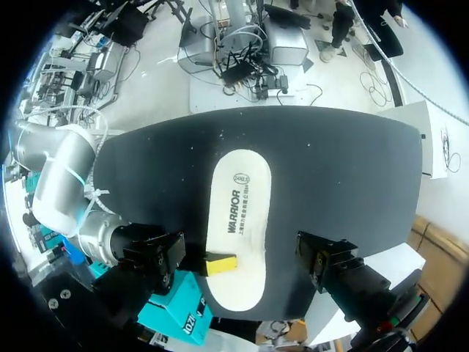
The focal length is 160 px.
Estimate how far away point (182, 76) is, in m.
0.951
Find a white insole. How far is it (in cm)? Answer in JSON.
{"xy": [242, 182], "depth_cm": 16.7}
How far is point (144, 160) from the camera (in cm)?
32.8
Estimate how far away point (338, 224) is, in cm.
30.0
